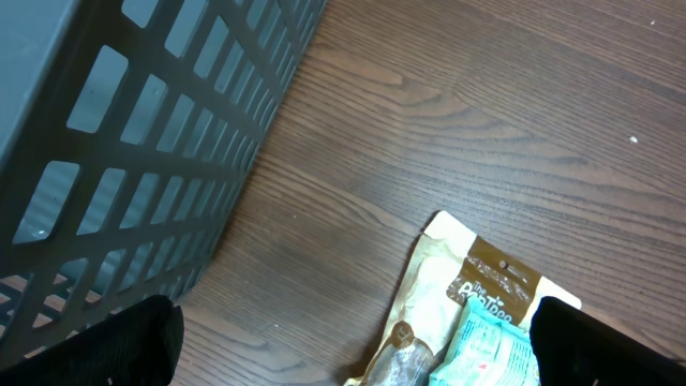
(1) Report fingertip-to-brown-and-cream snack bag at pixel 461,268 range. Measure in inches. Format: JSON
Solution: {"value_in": 9.4}
